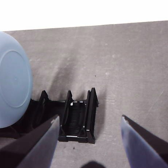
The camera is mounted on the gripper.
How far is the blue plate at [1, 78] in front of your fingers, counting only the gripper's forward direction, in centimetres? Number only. 18.9
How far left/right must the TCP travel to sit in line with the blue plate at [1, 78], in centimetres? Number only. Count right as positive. -16.5
